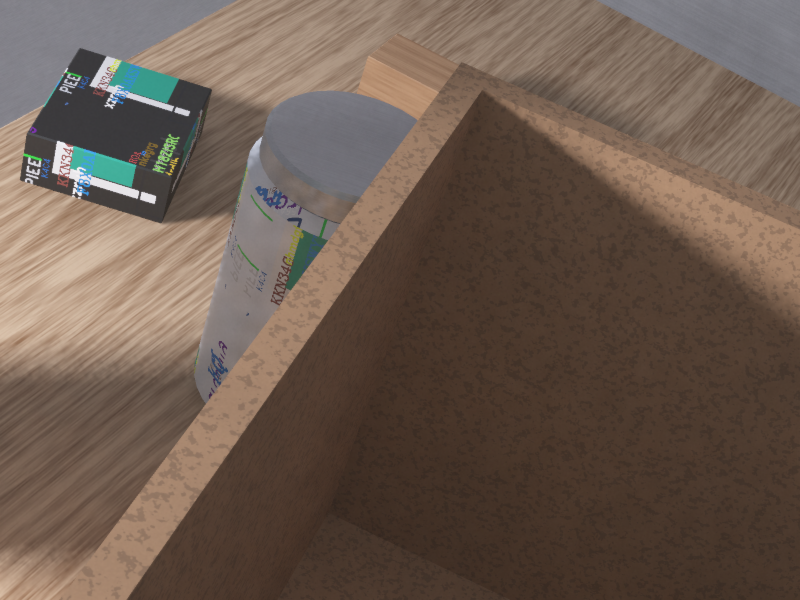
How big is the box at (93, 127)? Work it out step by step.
Physical size: about 7.8 cm
Edge pixels: (40, 111), (190, 157)
Size in pixels = sqrt((190 - 40)^2 + (157 - 111)^2) = 157 px
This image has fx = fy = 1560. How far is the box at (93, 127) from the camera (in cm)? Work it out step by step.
Distance = focal length * physical size / size in pixels = 1560 * 7.8 / 157 = 77.5 cm
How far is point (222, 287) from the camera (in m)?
0.656
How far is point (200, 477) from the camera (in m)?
0.360
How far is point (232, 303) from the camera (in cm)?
64.9
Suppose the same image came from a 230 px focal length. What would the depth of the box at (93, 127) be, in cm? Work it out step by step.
Distance = focal length * physical size / size in pixels = 230 * 7.8 / 157 = 11.4 cm
